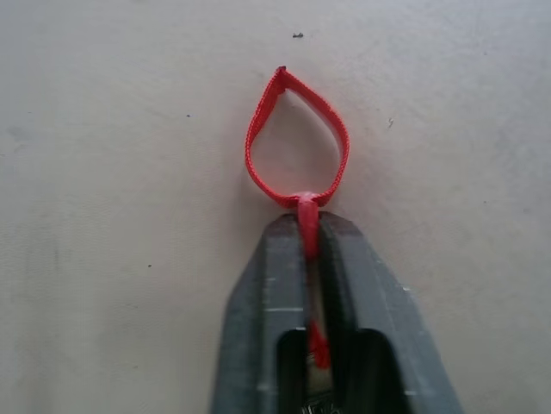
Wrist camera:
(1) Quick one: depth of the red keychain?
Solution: ~109 mm
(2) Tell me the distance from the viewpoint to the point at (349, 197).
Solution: ~103 mm
